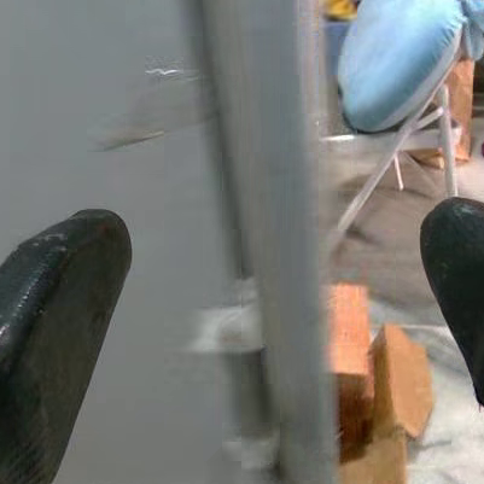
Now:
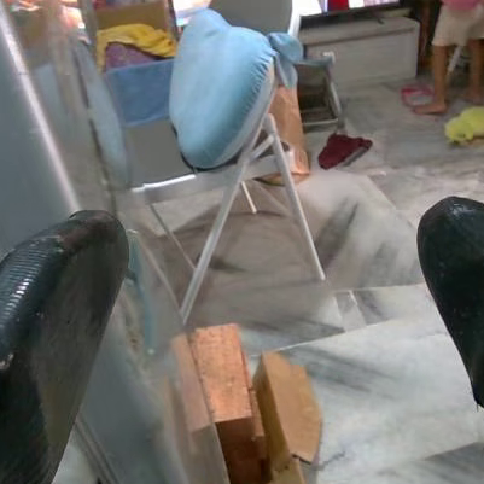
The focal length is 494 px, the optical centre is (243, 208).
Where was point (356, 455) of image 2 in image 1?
[463, 447]
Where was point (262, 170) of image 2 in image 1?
[422, 144]
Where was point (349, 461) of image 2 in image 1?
[454, 451]
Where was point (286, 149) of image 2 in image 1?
[454, 125]
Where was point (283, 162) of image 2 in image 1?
[447, 138]
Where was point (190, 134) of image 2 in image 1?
[356, 95]
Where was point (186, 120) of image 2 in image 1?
[355, 81]
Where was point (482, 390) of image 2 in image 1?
on the gripper
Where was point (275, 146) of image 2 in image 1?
[443, 120]
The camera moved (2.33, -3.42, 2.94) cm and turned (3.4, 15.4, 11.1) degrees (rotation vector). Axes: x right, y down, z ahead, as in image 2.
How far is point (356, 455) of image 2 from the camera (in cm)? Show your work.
In image 1: (463, 447)
Lens distortion: small
Corrected for the turn = (463, 447) rotated by (-3.4, -15.4, -11.1) degrees = (363, 429)
Disparity in y = 429 − 455 = -26 px
Pixels from centre = 429 − 208 = 221 px
Depth = (focal length × move down − pixels from centre × move ahead) / disparity = (494 × (-3.42) − 221 × 2.94) / (-26) = (-1689.48 − 649.74) / (-26) = -2339.22 / (-26) = 90.0 cm
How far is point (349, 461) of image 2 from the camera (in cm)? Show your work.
In image 1: (454, 451)
Lens distortion: small
Corrected for the turn = (454, 451) rotated by (-3.4, -15.4, -11.1) degrees = (356, 435)
Disparity in y = 435 − 461 = -26 px
Pixels from centre = 435 − 208 = 227 px
Depth = (focal length × move down − pixels from centre × move ahead) / disparity = (494 × (-3.42) − 227 × 2.94) / (-26) = (-1689.48 − 667.38) / (-26) = -2356.86 / (-26) = 90.6 cm
